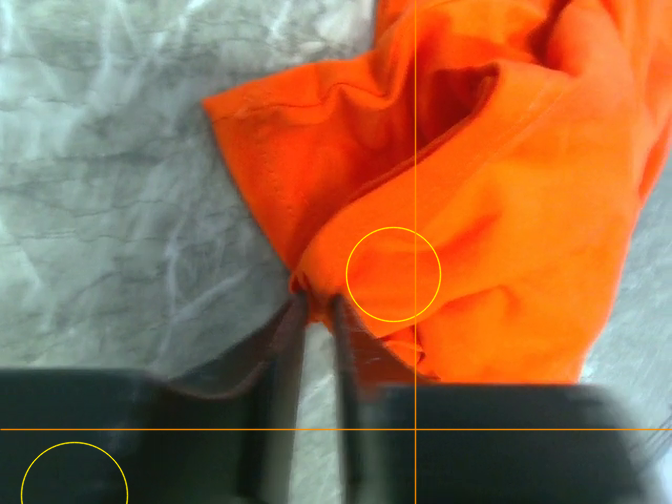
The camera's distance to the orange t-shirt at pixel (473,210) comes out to 0.14 meters.
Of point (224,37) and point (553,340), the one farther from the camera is point (553,340).
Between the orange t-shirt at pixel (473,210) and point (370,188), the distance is 0.04 meters.
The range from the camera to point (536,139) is 0.14 meters.
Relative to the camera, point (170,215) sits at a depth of 0.13 meters.
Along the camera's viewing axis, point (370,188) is 0.14 meters out.
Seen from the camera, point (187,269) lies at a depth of 0.13 meters.
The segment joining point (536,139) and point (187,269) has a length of 0.13 meters.
